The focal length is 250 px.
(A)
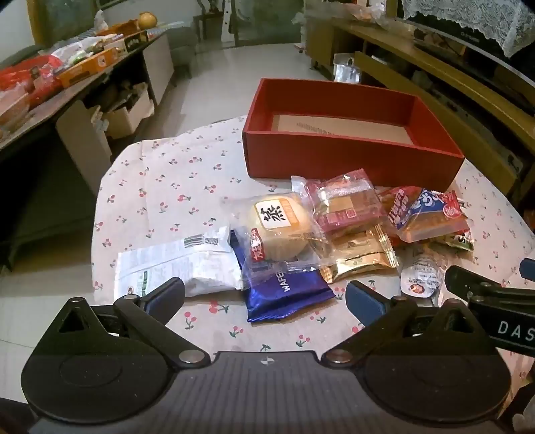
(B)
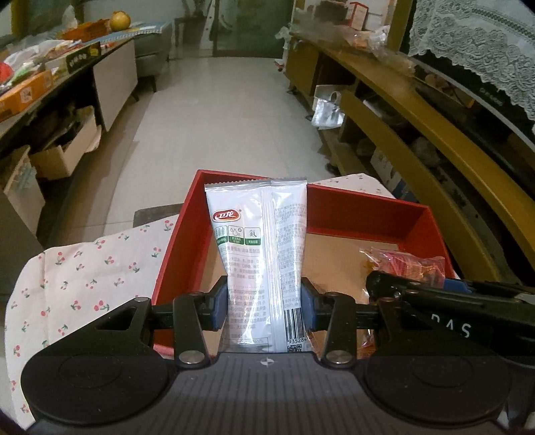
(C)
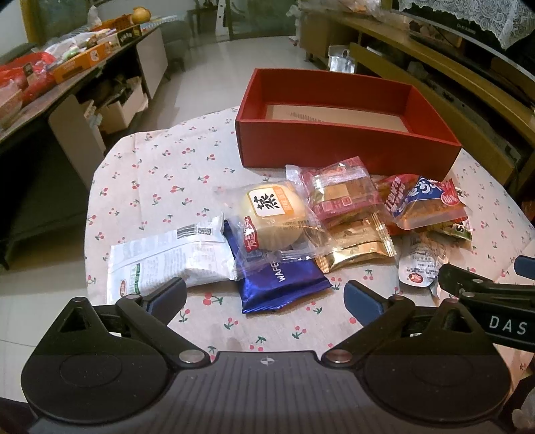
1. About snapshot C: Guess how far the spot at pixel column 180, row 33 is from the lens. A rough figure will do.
roughly 1152 mm
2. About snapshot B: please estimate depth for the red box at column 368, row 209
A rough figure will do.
roughly 281 mm
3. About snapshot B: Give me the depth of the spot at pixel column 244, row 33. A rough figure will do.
roughly 1927 mm
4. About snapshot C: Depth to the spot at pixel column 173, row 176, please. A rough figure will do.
roughly 310 mm
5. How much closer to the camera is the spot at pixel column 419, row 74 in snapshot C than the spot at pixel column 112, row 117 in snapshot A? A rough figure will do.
192 mm
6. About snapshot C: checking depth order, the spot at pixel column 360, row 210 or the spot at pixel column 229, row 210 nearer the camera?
the spot at pixel column 360, row 210
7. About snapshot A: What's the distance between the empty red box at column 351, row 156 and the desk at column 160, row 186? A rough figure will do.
roughly 249 mm
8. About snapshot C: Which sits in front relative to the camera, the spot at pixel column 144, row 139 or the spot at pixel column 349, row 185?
the spot at pixel column 349, row 185
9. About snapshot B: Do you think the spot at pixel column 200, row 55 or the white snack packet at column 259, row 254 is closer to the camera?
the white snack packet at column 259, row 254
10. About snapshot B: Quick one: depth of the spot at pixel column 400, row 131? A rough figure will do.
roughly 475 mm
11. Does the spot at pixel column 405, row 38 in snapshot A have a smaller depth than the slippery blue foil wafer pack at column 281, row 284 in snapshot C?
nope
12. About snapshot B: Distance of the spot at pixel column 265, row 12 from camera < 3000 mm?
yep
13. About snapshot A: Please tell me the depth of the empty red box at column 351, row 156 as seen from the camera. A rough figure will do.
roughly 271 mm
